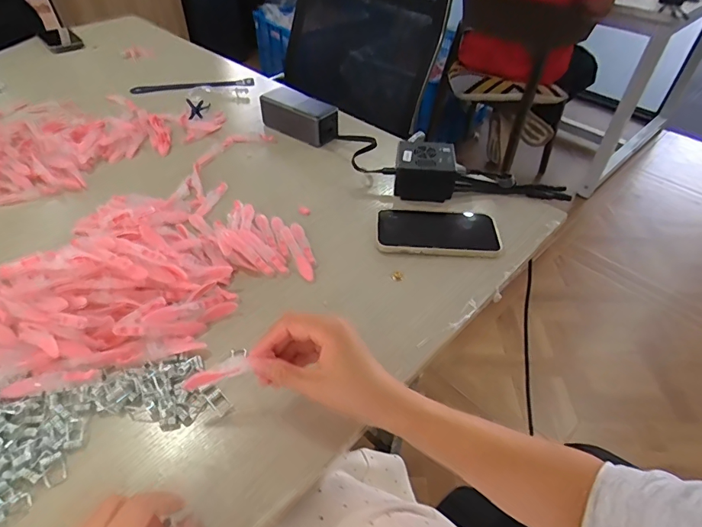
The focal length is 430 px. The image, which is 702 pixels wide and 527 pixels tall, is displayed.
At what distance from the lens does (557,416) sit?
122.2cm

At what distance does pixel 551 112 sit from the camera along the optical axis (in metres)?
1.702

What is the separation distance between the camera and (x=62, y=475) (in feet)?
1.074

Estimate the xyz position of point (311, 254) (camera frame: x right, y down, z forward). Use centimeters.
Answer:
(-4.5, -1.0, 48.5)

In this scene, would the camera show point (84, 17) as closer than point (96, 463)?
No

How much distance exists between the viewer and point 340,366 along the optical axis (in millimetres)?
324

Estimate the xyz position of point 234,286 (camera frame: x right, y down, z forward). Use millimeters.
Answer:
(-126, 24, 463)

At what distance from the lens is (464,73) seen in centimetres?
145.9

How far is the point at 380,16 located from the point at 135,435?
5.548ft

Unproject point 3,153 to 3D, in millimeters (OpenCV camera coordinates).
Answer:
(-488, -154, 600)

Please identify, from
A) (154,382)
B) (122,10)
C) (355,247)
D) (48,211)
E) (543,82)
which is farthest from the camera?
(122,10)

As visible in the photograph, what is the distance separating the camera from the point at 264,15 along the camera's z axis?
6.797 feet

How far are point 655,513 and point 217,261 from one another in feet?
1.416

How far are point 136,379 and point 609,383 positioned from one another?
52.37 inches

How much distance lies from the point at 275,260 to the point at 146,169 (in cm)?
28.6

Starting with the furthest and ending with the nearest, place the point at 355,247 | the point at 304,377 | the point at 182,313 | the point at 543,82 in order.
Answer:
the point at 543,82 > the point at 355,247 > the point at 182,313 > the point at 304,377

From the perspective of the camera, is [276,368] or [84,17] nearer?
[276,368]

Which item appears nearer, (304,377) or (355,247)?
(304,377)

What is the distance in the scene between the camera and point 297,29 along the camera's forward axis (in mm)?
1125

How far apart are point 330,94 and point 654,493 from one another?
1.904 metres

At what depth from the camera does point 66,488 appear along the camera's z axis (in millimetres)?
323

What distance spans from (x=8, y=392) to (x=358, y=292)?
0.321 meters

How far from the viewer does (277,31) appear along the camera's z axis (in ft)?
6.770
